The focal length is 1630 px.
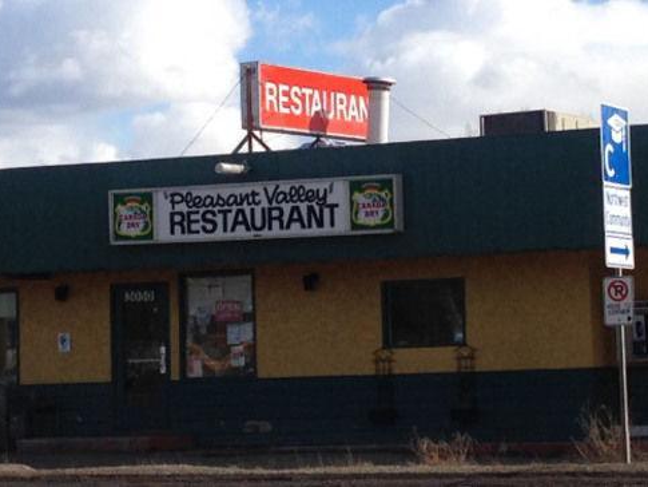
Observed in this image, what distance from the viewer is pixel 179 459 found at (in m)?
20.1

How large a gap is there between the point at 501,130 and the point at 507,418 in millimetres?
4434

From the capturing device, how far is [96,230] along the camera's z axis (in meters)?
21.1

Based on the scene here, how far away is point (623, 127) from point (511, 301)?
332 centimetres

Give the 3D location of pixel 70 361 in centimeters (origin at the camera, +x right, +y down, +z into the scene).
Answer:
(-346, 161, 2235)

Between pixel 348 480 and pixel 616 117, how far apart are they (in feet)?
15.9

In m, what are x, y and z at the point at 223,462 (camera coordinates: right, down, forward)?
(-1.21, 2.64, 19.71)

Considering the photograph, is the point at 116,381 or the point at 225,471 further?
the point at 116,381

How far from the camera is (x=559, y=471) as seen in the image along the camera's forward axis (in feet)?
55.4

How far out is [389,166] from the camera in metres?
19.7

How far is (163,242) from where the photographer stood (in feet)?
67.5

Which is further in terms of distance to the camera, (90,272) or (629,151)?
(90,272)

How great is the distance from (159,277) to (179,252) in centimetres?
123

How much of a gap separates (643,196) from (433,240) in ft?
8.36

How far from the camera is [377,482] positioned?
16476 mm

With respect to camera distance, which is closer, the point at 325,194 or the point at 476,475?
the point at 476,475

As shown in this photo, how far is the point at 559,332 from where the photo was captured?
19803 millimetres

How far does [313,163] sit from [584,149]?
3.42m

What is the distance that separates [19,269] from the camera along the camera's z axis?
21.4m

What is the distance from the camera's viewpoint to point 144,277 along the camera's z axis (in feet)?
71.9

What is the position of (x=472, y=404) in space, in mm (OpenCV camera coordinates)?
(1845, 2004, 20214)
